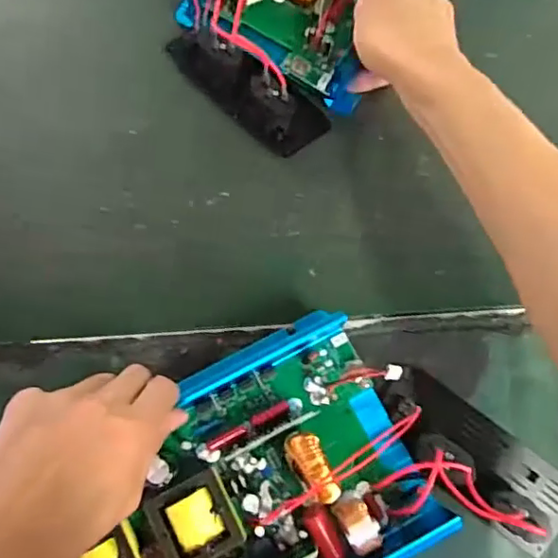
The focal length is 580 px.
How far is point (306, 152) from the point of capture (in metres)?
0.462

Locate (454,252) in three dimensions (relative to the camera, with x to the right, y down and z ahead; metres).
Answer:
(0.134, -0.020, 0.445)

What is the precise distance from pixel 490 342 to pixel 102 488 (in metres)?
0.279

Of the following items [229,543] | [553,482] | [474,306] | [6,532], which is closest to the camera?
[6,532]

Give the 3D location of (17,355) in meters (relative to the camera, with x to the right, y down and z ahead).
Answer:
(-0.187, 0.055, 0.407)

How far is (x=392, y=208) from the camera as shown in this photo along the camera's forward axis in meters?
0.462

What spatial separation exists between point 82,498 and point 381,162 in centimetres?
32.9

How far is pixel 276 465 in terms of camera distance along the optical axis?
0.373m

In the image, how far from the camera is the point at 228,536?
0.336 meters

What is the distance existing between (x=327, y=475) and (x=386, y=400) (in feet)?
0.292

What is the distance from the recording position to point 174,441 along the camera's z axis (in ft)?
1.207

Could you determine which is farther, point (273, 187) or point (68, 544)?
point (273, 187)

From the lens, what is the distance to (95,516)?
0.277 meters

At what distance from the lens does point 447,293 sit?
1.444 ft

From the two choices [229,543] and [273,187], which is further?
[273,187]

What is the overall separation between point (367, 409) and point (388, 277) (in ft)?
0.363

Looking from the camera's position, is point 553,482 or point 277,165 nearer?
point 553,482

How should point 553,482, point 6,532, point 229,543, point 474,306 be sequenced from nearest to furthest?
point 6,532 < point 229,543 < point 553,482 < point 474,306

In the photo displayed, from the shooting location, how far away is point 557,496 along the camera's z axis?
15.12 inches

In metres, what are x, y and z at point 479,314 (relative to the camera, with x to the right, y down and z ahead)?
(0.146, 0.027, 0.423)

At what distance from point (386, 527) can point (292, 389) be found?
0.343 feet

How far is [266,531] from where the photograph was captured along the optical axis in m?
0.357
